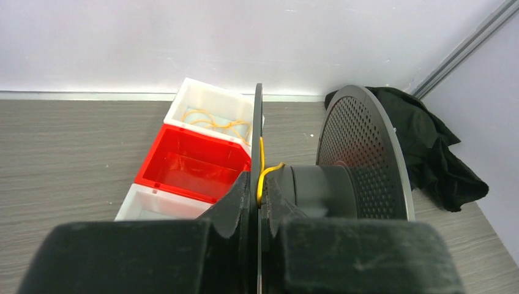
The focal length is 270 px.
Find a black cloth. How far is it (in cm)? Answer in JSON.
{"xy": [440, 174], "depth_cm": 57.8}
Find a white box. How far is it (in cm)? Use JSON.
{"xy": [150, 204], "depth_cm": 42.6}
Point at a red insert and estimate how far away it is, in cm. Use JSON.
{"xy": [195, 162], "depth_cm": 52.1}
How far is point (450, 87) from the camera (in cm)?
74.1
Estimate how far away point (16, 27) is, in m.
0.427
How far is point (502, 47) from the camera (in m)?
0.625
